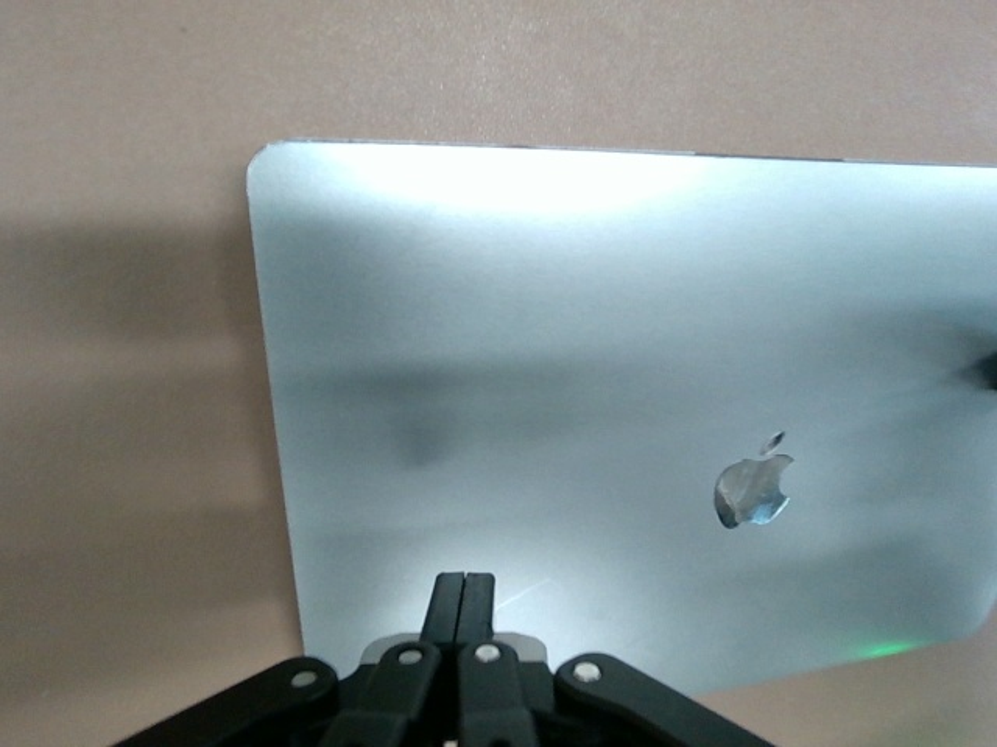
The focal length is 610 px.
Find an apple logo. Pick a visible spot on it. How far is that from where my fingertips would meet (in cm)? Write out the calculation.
Where the fingertips would meet: at (465, 608), depth ~ 16.4 cm
Apple logo: at (756, 487), depth ~ 22.7 cm
Ahead = object depth - fingertip depth = 22.7 - 16.4 = 6.3 cm
Right of the fingertips ~ 10.6 cm
Down from the fingertips ~ -2.2 cm
Straight-line distance = sqrt(ahead**2 + right**2 + down**2) = sqrt(6.3**2 + 10.6**2 + (-2.2)**2) = 12.5 cm
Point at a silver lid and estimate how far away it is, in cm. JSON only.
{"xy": [623, 405], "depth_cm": 20.1}
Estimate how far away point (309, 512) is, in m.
0.185
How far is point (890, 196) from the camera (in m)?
0.203
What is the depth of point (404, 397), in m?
0.181
